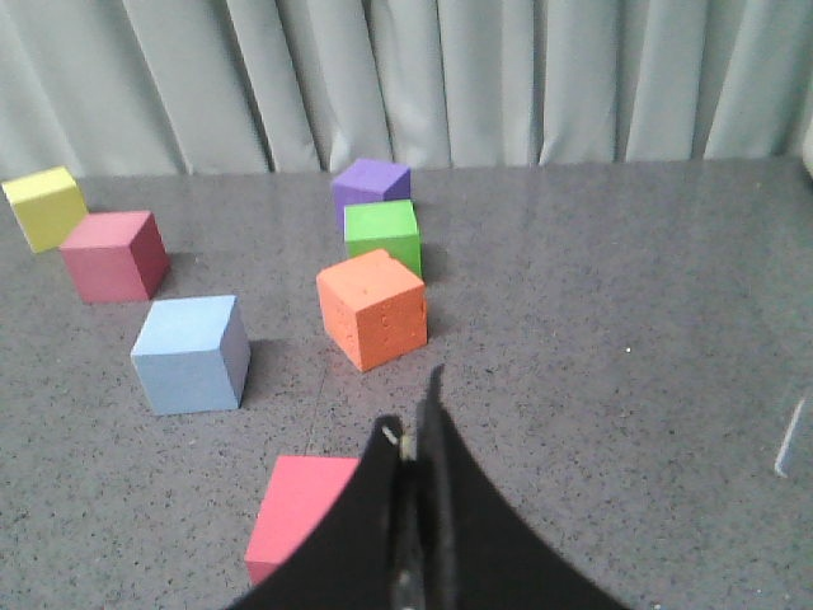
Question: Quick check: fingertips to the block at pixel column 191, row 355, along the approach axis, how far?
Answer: 0.277 meters

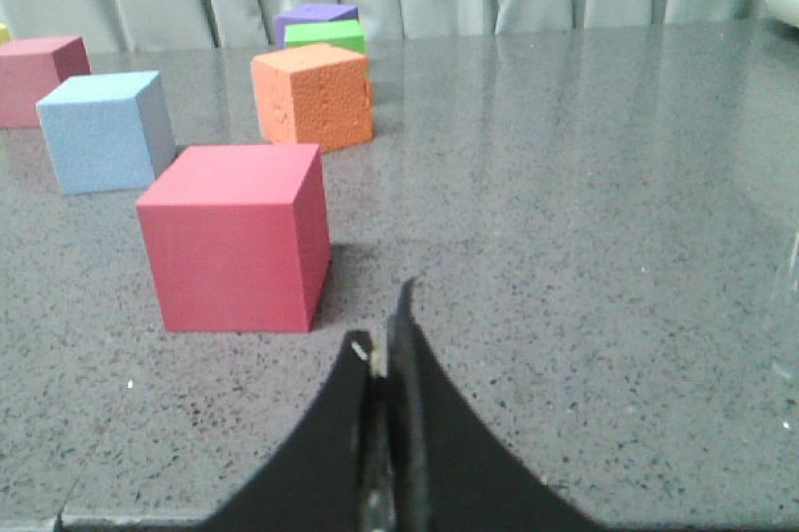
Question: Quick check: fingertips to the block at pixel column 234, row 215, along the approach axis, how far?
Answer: 0.132 meters

